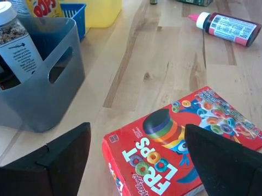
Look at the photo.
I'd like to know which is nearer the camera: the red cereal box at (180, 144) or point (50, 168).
point (50, 168)
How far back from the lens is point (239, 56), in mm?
284 millimetres
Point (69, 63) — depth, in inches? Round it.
8 inches
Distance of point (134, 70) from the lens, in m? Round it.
0.28 metres
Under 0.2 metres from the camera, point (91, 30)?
no
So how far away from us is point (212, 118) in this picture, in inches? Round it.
6 inches
